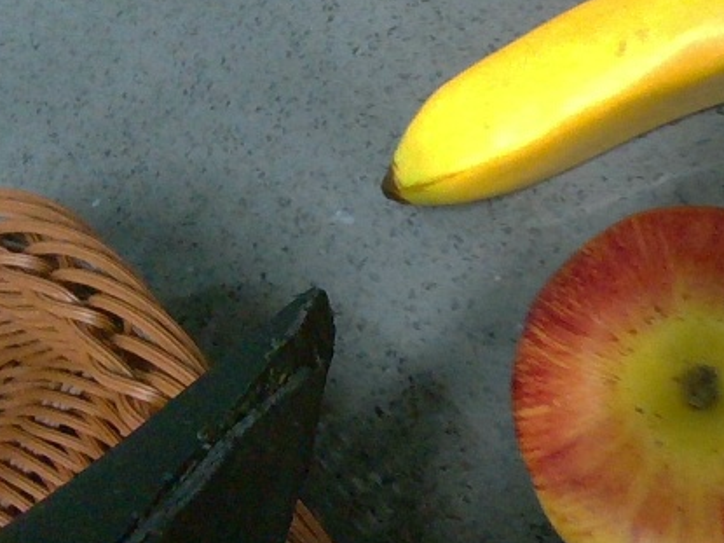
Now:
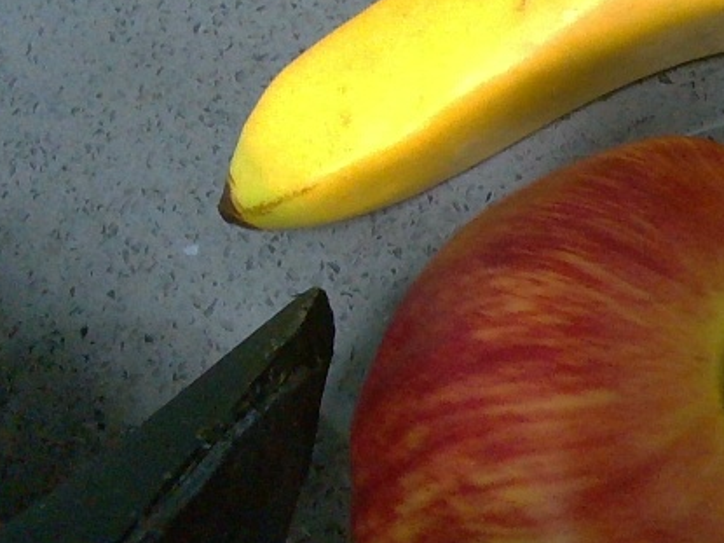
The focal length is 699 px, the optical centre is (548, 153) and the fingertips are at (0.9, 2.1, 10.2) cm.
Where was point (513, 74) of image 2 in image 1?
[610, 101]
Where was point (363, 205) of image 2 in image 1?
[489, 191]
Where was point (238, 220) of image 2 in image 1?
[396, 196]
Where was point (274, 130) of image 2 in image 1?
[432, 130]
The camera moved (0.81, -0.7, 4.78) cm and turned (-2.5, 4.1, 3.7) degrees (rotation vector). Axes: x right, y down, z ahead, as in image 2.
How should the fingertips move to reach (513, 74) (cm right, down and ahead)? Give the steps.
Same point in image 1: (610, 101)
Lens distortion: small
Without the rotation = (610, 101) rotated by (2.5, -4.1, -3.7) degrees = (556, 68)
Shift in x = 556 - 513 = 43 px
Pixels from centre = 556 - 548 = 8 px
Depth = (focal length * move right - pixels from centre * move ahead) / shift = (699 * 0.81 - 8 * 4.78) / 43 = (566.19 - 38.24) / 43 = 527.95 / 43 = 12.3 cm
Right of the camera = (x - centre x) * depth / focal length = (513 - 548) * 12.3 / 699 = -0.6 cm
Down from the camera = (y - centre y) * depth / focal length = (74 - 153) * 12.3 / 699 = -1.4 cm
Offset = (right, down, depth) - fingertips = (-0.6, -1.4, 12.3) - (0.9, 2.1, 10.2) = (-1.5, -3.5, 2.1) cm
Would closing now pinch that exact spot? no
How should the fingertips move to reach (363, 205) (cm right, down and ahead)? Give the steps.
Same point in image 1: (489, 191)
Lens distortion: small
Without the rotation = (489, 191) rotated by (2.5, -4.1, -3.7) degrees = (440, 166)
Shift in x = 440 - 363 = 77 px
Pixels from centre = 440 - 548 = -108 px
Depth = (focal length * move right - pixels from centre * move ahead) / shift = (699 * 0.81 - (-108) * 4.78) / 77 = (566.19 - (-516.24)) / 77 = 1082.43 / 77 = 14.1 cm
Right of the camera = (x - centre x) * depth / focal length = (363 - 548) * 14.1 / 699 = -3.7 cm
Down from the camera = (y - centre y) * depth / focal length = (205 - 153) * 14.1 / 699 = 1.0 cm
Offset = (right, down, depth) - fingertips = (-3.7, 1.0, 14.1) - (0.9, 2.1, 10.2) = (-4.6, -1.1, 3.9) cm
Would closing now pinch that exact spot? no
